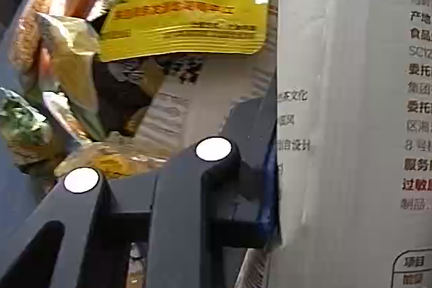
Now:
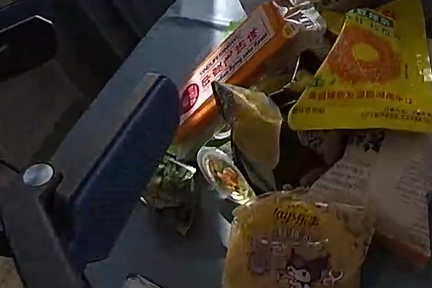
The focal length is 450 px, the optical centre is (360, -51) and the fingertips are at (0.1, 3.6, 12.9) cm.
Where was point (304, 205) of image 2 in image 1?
[118, 160]
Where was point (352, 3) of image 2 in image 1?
out of view
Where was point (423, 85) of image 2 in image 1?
out of view
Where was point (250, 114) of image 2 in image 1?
[63, 47]
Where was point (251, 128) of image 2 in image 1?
[65, 64]
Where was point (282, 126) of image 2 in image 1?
[93, 58]
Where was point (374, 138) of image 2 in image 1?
[192, 65]
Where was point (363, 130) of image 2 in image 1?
[173, 56]
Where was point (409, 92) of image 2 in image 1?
out of view
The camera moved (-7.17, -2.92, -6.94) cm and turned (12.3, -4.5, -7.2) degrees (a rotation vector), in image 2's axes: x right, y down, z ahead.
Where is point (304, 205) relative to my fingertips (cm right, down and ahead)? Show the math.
Same point in image 1: (118, 160)
Lens distortion: too large to triangulate
Depth ≈ 20.8 cm
Right of the camera ≈ -3.0 cm
Down from the camera ≈ 13.5 cm
From the fingertips = (right, down, depth) − fingertips = (-3.0, 13.5, 20.8) − (0.1, 3.6, 12.9) = (-3.1, 9.9, 7.9) cm
Would the fingertips close on that exact spot? no
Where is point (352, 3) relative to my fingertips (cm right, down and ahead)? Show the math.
Same point in image 1: out of view, so can't triangulate
Depth ≈ 33.7 cm
Right of the camera = (x − centre x) × depth / focal length = (352 − 360) × 33.7 / 450 = -0.6 cm
Down from the camera = (y − centre y) × depth / focal length = (3 − (-51)) × 33.7 / 450 = 4.0 cm
From the fingertips = (right, down, depth) − fingertips = (-0.6, 4.0, 33.7) − (0.1, 3.6, 12.9) = (-0.7, 0.4, 20.8) cm
Would the fingertips close on that exact spot? no
